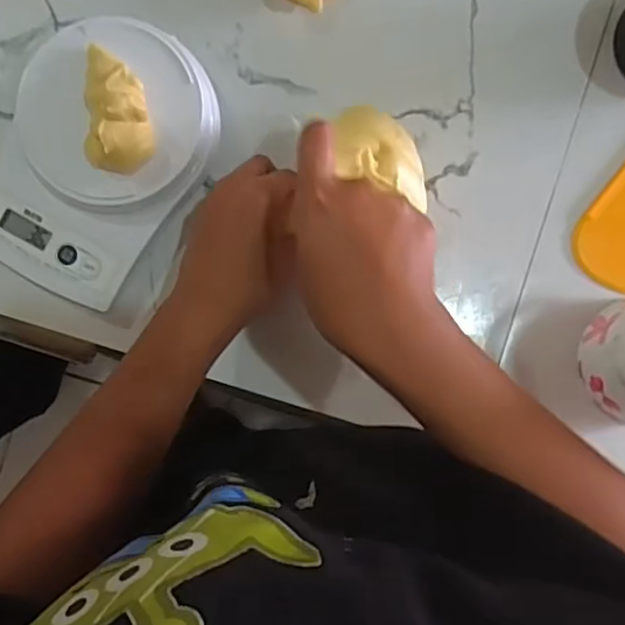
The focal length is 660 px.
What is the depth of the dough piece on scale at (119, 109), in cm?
42.9
